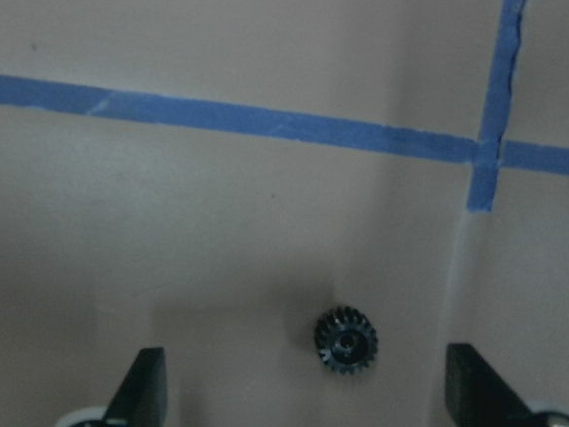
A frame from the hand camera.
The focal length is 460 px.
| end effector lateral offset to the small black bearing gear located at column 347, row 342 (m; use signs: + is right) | 0.015 |
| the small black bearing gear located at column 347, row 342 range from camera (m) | 0.158 |
